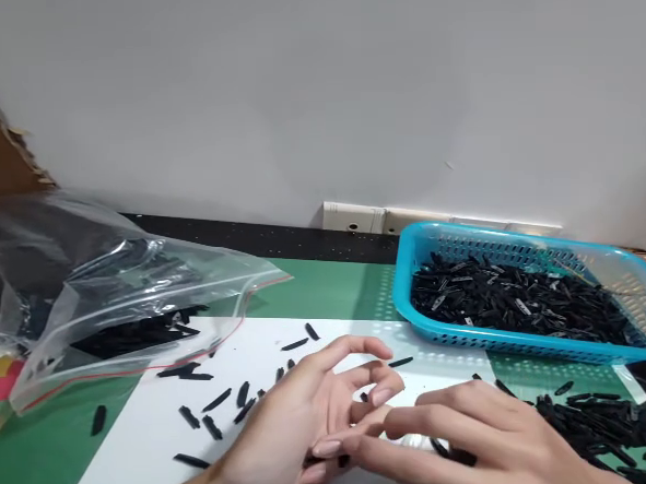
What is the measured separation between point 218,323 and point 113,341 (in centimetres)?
7.8

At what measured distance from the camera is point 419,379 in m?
0.28

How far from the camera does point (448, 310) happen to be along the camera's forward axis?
31.4cm

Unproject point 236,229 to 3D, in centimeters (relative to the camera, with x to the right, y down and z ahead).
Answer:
(-11.1, -1.9, 51.1)

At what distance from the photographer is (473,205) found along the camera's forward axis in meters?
0.47

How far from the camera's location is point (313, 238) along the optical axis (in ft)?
1.63

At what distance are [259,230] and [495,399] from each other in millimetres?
404

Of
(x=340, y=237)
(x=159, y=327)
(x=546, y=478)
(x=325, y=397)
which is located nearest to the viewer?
(x=546, y=478)

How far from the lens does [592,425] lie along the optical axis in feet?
0.74

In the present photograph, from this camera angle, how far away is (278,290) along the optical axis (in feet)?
1.27

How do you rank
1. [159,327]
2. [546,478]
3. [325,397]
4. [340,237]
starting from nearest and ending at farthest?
[546,478] → [325,397] → [159,327] → [340,237]

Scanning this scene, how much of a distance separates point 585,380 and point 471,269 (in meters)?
0.19

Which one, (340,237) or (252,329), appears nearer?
(252,329)

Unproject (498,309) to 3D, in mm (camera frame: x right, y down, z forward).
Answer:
(168, 85, 303)

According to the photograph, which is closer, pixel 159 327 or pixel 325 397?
pixel 325 397

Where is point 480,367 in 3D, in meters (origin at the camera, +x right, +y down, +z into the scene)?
(0.147, 0.156, 0.290)

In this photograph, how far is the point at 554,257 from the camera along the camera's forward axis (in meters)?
0.40

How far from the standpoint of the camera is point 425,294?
34.6cm

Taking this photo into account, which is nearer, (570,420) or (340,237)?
(570,420)

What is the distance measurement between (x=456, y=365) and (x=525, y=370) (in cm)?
6.9

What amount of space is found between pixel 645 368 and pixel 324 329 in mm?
338

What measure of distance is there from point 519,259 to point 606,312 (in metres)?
0.12

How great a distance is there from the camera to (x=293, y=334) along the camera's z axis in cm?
32.9
